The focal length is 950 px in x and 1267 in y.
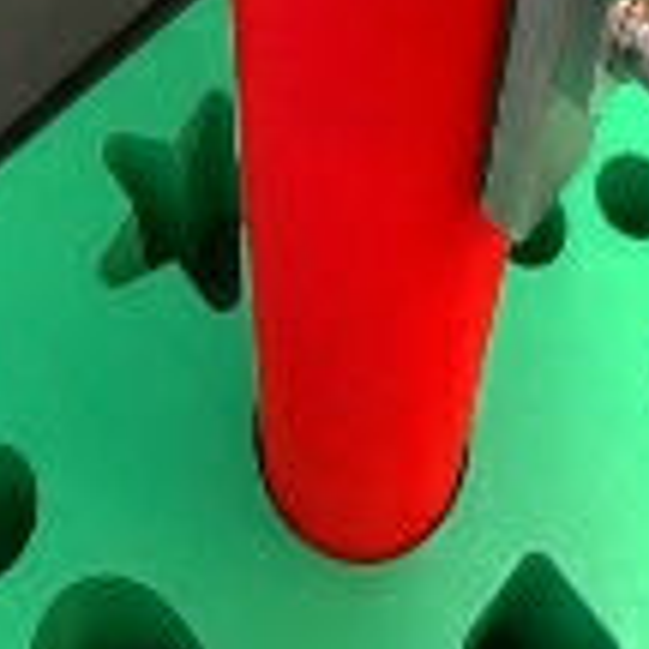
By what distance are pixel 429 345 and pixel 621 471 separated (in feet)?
0.283

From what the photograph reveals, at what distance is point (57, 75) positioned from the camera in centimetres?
32.2

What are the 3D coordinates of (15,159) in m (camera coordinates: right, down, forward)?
(-0.087, -0.035, 0.262)

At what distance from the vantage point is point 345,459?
18.7 centimetres

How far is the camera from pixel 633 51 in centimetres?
11.0

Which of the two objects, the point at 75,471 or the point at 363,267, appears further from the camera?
the point at 75,471

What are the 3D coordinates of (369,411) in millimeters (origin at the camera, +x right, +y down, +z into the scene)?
(8, 12, 173)

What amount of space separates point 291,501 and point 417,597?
3.3 cm

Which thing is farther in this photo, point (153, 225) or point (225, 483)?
point (153, 225)

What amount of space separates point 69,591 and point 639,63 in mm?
159

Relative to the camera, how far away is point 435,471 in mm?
199

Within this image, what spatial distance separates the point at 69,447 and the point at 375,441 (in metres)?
0.086

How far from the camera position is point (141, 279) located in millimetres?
246

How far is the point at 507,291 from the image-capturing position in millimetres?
244

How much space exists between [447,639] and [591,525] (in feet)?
0.131

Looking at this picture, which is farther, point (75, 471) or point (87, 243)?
point (87, 243)

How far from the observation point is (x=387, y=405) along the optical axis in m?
0.172

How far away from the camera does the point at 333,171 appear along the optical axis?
0.132 metres

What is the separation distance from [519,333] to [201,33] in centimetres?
11.7

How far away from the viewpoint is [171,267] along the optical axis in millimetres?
247

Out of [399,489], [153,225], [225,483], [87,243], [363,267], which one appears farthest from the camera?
[153,225]

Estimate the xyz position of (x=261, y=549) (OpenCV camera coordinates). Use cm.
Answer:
(-1.4, 3.8, 21.9)

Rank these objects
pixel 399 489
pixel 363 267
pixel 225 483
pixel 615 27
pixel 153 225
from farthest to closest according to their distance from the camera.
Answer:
pixel 153 225 > pixel 225 483 > pixel 399 489 > pixel 363 267 > pixel 615 27
